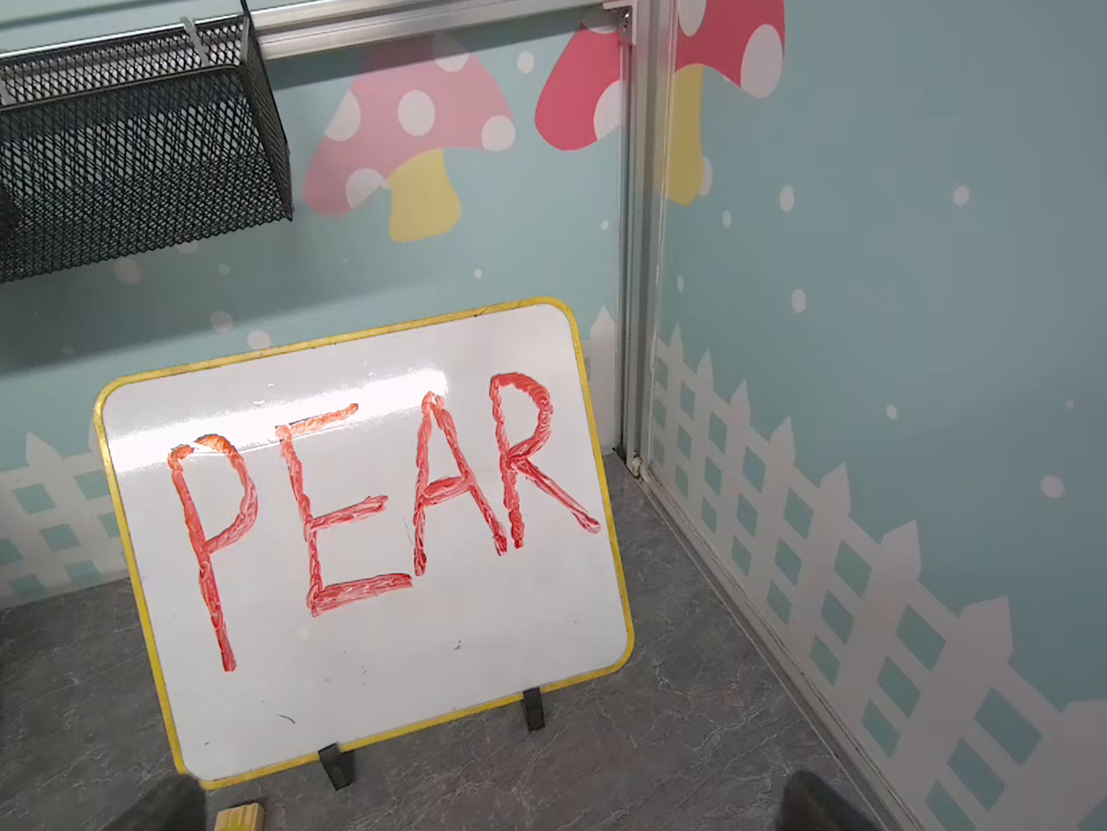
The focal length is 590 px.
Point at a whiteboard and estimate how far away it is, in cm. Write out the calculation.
Pixel: (351, 646)
Endpoints: (135, 589), (607, 494)
Size in the image = √((607 − 135)² + (589 − 494)²) = 481 px
Real size ≈ 35.2 cm
Depth = focal length × real size ÷ size in the image = 590 × 35.2 ÷ 481 = 43.2 cm
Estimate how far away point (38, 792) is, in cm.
46.6
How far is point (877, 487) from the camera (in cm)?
38.9
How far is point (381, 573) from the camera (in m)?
0.44
